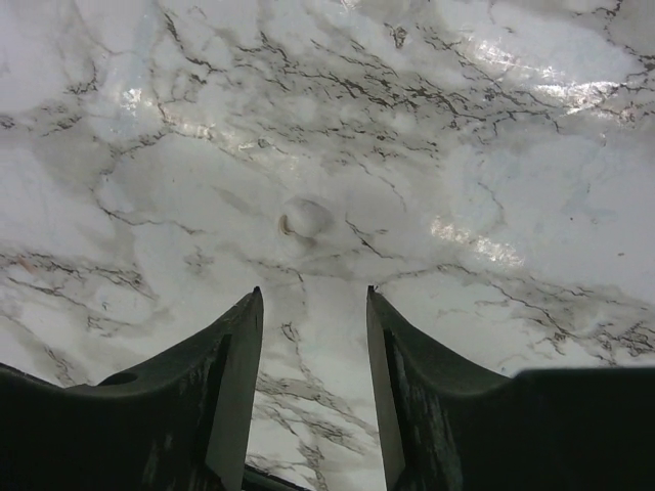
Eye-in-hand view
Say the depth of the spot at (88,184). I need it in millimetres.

198

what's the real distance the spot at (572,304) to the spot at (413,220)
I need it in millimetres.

87

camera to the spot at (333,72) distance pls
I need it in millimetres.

160

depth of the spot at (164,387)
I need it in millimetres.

66

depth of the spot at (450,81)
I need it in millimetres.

156

